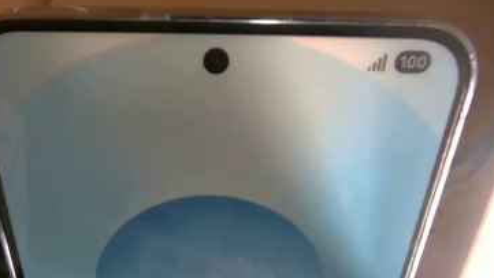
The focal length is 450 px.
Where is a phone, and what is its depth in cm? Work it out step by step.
Pixel: (215, 151)
Endpoints: (0, 229), (426, 229)
Span in the image = 426 - 0 = 426 px
Actual span ≈ 7.2 cm
Depth = focal length × actual span / span in the image = 450 × 7.2 / 426 = 7.6 cm
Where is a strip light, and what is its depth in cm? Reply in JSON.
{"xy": [489, 258], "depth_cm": 182.3}
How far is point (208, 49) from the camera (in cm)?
6.3
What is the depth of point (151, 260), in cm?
7.8
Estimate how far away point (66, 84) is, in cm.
6.5
